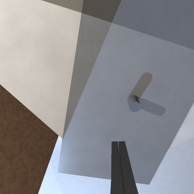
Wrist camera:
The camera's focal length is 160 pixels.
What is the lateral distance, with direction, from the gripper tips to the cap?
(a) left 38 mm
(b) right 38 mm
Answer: b
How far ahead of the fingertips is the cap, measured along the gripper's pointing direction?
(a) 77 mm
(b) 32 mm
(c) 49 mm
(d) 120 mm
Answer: d
